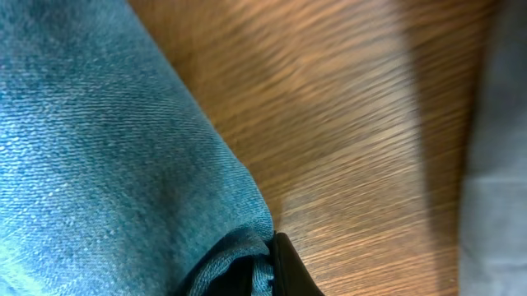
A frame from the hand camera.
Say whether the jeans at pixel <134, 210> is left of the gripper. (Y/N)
Y

